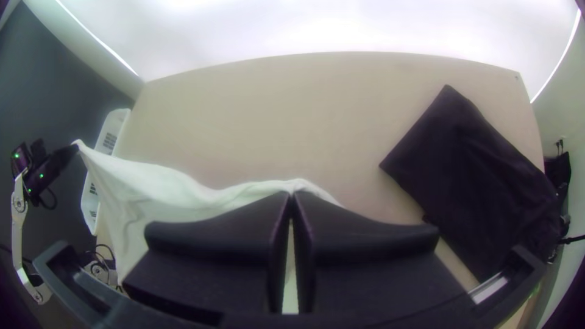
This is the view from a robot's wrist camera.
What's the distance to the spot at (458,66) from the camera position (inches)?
11.7
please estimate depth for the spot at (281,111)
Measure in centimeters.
38.6
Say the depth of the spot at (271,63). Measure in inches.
17.8
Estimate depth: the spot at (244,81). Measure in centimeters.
45.6
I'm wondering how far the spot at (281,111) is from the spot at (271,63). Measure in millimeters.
139
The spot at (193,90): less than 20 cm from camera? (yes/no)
no
